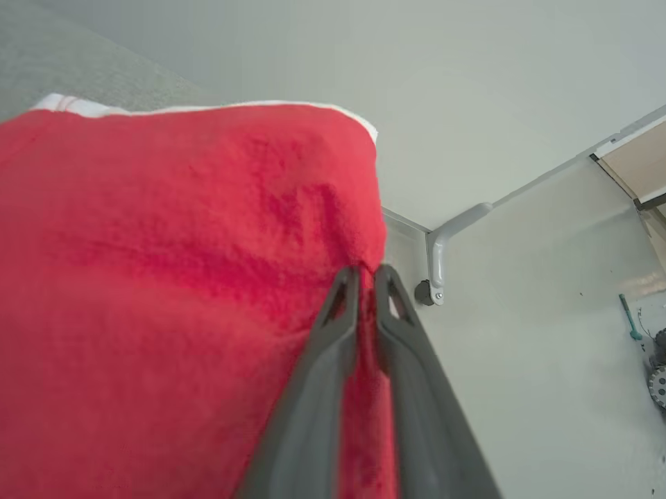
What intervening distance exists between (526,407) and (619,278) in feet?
4.573

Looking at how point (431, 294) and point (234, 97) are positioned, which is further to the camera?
point (431, 294)

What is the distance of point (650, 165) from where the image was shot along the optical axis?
2.909 meters

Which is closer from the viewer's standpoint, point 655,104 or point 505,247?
point 655,104

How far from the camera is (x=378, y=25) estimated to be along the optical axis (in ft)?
1.528

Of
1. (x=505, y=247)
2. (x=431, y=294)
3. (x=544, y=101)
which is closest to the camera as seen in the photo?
(x=544, y=101)

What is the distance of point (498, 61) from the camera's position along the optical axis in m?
0.491

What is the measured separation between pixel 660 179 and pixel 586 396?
10.387 ft

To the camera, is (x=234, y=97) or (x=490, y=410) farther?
(x=490, y=410)

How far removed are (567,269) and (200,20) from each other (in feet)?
5.363

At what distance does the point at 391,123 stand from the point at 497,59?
0.191 m

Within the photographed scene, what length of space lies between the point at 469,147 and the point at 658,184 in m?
3.865

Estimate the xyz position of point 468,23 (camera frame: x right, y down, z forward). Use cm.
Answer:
(18.5, -31.0, 45.0)

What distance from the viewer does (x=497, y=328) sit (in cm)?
103.5

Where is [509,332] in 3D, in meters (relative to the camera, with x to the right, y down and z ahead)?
(0.564, 0.265, 1.060)

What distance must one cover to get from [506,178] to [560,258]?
1005 mm

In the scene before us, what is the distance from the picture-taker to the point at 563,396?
1.088 meters

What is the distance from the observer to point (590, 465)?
1.025 meters

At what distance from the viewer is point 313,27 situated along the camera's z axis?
18.76 inches

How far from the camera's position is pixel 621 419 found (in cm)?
124.3

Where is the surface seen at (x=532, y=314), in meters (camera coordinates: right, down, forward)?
(0.712, 0.232, 1.178)

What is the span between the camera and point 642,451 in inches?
48.86

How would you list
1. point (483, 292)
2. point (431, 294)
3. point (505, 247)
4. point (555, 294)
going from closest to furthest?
point (431, 294), point (483, 292), point (505, 247), point (555, 294)
